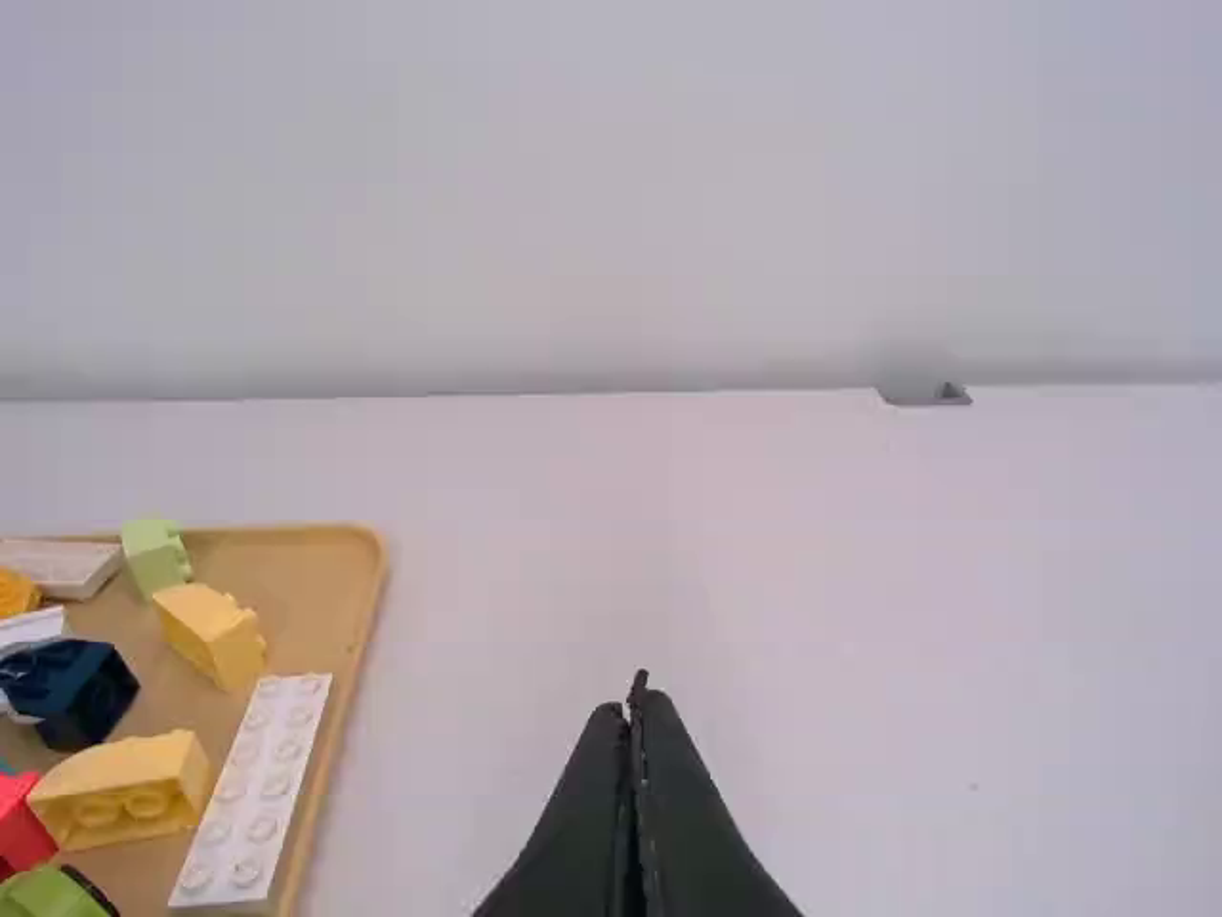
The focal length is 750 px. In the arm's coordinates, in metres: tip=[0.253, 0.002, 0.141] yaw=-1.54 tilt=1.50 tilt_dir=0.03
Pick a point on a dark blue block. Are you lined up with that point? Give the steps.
Dark blue block: at (71, 694)
Where the gripper would land if lowered straight down: below the image
Error right in the image ≈ -0.217 m
Error up in the image ≈ 0.139 m
Image right, in the arm's axes = (cos(yaw), sin(yaw)) = (cos(-1.54), sin(-1.54)) = (0.031, -1.000)
Image up, in the arm's axes = (-sin(yaw), cos(yaw)) = (1.000, 0.031)
Move = error right × image right + error up × image up = -0.217 × (0.031, -1.000) + 0.139 × (1.000, 0.031) = (0.132, 0.221) m
Goal = tip + move = (0.253, 0.002) + (0.132, 0.221) = (0.385, 0.223) m
Distance to move = √(0.132² + 0.221²) = 0.257 m
Lined up (within 0.02 m)? 0.257 ≥ 0.02, so no
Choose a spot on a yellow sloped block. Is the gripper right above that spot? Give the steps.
Yellow sloped block: at (212, 637)
Where the gripper would land if lowered straight down: below the image
Error right in the image ≈ -0.177 m
Error up in the image ≈ 0.170 m
Image right, in the arm's axes = (cos(yaw), sin(yaw)) = (cos(-1.54), sin(-1.54)) = (0.031, -1.000)
Image up, in the arm's axes = (-sin(yaw), cos(yaw)) = (1.000, 0.031)
Move = error right × image right + error up × image up = -0.177 × (0.031, -1.000) + 0.170 × (1.000, 0.031) = (0.165, 0.182) m
Goal = tip + move = (0.253, 0.002) + (0.165, 0.182) = (0.418, 0.184) m
Distance to move = √(0.165² + 0.182²) = 0.246 m
Lined up (within 0.02 m)? 0.246 ≥ 0.02, so no
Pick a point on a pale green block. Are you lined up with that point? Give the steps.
Pale green block: at (159, 558)
Where the gripper would land if lowered straight down: below the image
Error right in the image ≈ -0.233 m
Error up in the image ≈ 0.229 m
Image right, in the arm's axes = (cos(yaw), sin(yaw)) = (cos(-1.54), sin(-1.54)) = (0.031, -1.000)
Image up, in the arm's axes = (-sin(yaw), cos(yaw)) = (1.000, 0.031)
Move = error right × image right + error up × image up = -0.233 × (0.031, -1.000) + 0.229 × (1.000, 0.031) = (0.222, 0.240) m
Goal = tip + move = (0.253, 0.002) + (0.222, 0.240) = (0.475, 0.242) m
Distance to move = √(0.222² + 0.240²) = 0.327 m
Lined up (within 0.02 m)? 0.327 ≥ 0.02, so no
